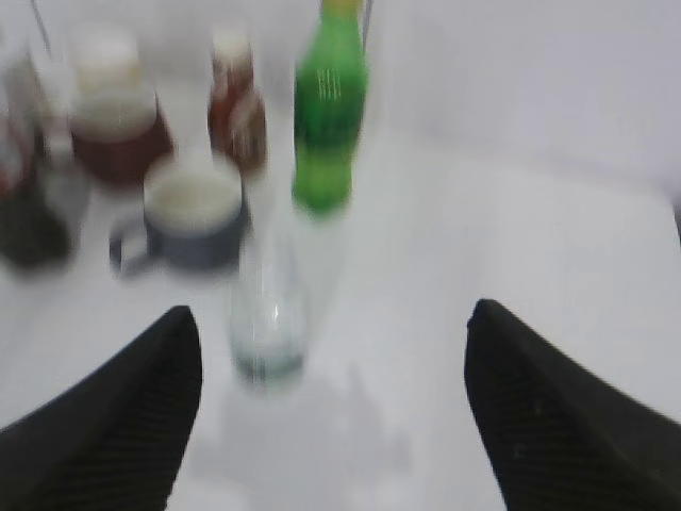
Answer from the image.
Can you see whether the surface at (75, 298) or the surface at (147, 369) is farther from the camera? the surface at (75, 298)
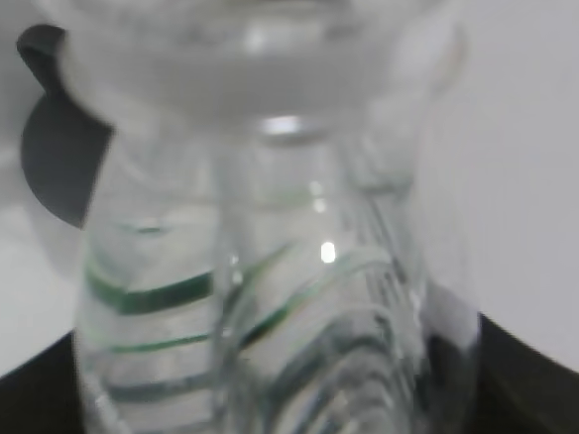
Can you see whether the surface at (426, 378) or the surface at (62, 422) is farther from the camera? the surface at (426, 378)
